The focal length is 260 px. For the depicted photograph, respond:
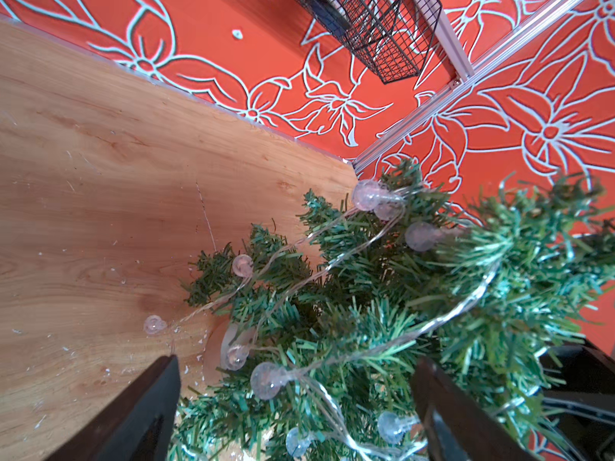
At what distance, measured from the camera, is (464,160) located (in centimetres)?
74.0

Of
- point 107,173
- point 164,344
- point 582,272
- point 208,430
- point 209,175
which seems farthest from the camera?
point 209,175

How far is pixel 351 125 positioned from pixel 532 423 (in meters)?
0.746

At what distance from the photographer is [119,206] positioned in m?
0.325

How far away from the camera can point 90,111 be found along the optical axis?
349 millimetres

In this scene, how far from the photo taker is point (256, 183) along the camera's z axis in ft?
1.721

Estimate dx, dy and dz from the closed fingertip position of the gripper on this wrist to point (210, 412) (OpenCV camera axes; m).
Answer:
(-0.055, 0.054, 0.059)

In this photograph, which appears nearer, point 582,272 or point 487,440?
point 487,440

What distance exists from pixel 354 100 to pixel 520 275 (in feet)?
2.196

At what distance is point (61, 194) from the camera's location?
0.939ft

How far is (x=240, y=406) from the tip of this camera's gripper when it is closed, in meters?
0.073

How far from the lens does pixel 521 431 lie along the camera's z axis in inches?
5.65

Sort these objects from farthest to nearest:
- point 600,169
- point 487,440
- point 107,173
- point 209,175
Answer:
1. point 600,169
2. point 209,175
3. point 107,173
4. point 487,440

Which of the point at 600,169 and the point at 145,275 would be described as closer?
the point at 145,275

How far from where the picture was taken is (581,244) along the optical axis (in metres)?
0.120

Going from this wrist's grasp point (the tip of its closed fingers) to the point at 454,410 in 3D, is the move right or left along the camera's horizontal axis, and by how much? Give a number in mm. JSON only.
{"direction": "right", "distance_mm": 43}

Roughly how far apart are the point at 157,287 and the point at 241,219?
17.9 cm

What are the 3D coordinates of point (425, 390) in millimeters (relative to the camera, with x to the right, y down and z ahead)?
(39, 50, 89)

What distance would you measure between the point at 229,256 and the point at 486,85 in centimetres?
82.7

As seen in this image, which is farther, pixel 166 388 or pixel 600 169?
pixel 600 169

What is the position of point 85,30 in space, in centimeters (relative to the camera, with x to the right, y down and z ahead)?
(-34.7, -29.2, 38.2)

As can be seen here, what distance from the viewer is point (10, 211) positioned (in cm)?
25.0

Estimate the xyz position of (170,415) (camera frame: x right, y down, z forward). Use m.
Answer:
(-0.049, 0.061, 0.091)

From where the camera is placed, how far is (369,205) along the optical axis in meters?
0.152

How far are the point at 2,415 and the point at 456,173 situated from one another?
915mm

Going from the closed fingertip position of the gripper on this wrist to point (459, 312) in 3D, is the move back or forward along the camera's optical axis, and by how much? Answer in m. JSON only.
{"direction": "forward", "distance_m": 0.029}

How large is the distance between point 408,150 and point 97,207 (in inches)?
32.66
